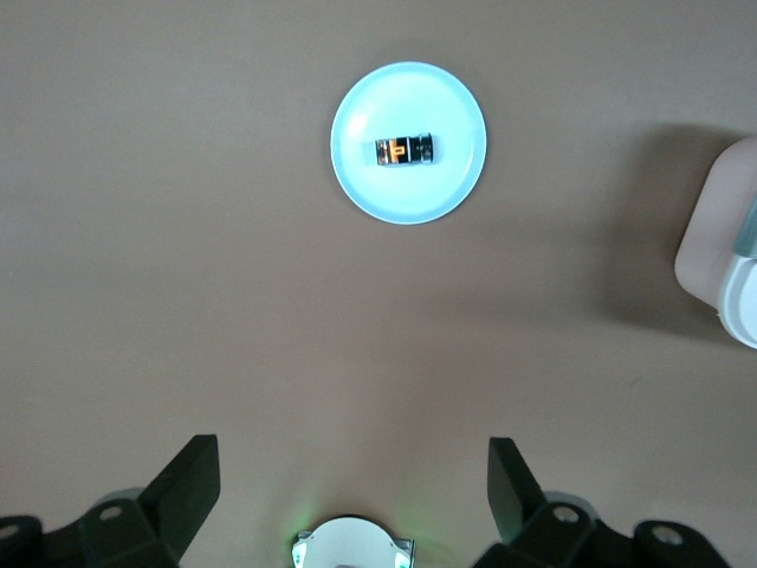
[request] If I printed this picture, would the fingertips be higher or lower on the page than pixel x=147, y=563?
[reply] Higher
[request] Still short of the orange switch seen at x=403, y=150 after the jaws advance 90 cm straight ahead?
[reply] Nope
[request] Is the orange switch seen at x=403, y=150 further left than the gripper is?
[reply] Nope
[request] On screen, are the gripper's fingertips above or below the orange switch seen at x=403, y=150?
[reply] Below
